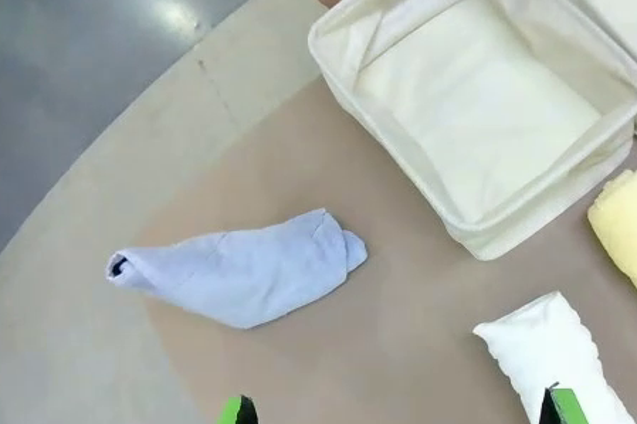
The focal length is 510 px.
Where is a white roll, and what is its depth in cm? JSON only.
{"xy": [556, 360], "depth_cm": 44.5}
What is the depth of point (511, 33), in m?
0.542
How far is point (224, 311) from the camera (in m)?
0.516
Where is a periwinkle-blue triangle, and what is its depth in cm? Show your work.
Pixel: (237, 270)
Edges: (154, 295), (366, 252)
Size in pixels = √((366 − 154)² + (295 − 252)²) = 216 px
True size ≈ 22.5 cm
Distance = focal length × true size ÷ size in pixels = 510 × 22.5 ÷ 216 = 53.1 cm
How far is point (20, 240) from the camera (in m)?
1.894
